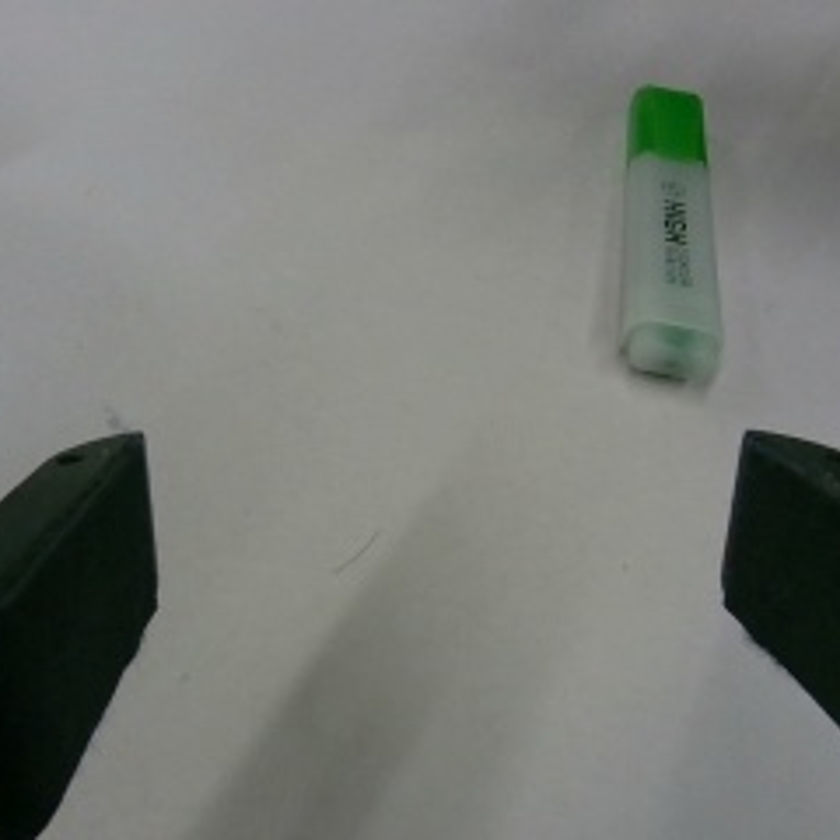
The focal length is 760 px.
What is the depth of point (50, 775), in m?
0.071
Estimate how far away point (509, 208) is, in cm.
23.9
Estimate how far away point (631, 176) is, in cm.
23.4
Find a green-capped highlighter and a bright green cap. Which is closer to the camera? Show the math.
Green-capped highlighter: pixel (673, 309), depth ≈ 19.6 cm
Bright green cap: pixel (666, 124), depth ≈ 24.6 cm
Depths: 19.6 < 24.6
Answer: green-capped highlighter
